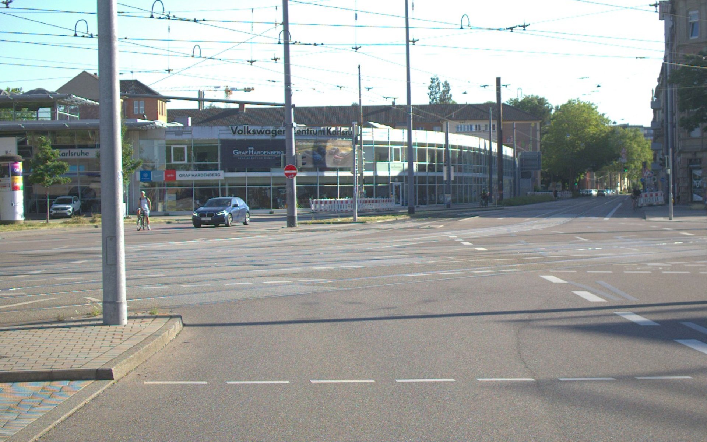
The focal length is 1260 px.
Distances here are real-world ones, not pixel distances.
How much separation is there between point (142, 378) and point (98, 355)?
2.67 feet

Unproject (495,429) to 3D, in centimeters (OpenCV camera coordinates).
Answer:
(97, 141, 843)

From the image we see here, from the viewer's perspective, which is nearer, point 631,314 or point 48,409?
point 48,409

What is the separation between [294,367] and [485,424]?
3.30 metres

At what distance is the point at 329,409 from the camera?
9304 millimetres

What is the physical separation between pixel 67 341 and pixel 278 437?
15.7 feet

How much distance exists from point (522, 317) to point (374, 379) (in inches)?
228

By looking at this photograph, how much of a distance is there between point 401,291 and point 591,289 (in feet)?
9.94

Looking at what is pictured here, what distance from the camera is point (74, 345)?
12.0 metres

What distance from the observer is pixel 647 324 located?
15485 millimetres

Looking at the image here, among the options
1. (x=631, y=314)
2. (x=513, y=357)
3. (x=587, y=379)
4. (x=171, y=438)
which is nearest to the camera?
(x=171, y=438)

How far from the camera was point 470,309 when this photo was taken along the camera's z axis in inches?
676

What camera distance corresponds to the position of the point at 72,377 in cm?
1019

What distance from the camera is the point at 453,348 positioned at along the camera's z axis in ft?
42.7

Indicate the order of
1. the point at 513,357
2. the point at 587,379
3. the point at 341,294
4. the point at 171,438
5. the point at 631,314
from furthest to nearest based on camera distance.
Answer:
the point at 341,294 > the point at 631,314 > the point at 513,357 > the point at 587,379 > the point at 171,438

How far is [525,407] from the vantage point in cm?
936

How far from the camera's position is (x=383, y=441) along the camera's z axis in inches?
316

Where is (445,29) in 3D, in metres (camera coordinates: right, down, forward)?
(2.21, -4.36, 29.63)

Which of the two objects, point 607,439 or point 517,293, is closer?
point 607,439

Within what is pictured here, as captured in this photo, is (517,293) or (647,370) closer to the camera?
(647,370)

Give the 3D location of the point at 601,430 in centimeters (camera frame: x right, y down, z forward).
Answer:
(171, 145, 860)

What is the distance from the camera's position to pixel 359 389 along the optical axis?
33.4 ft

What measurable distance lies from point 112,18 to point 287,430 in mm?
6627
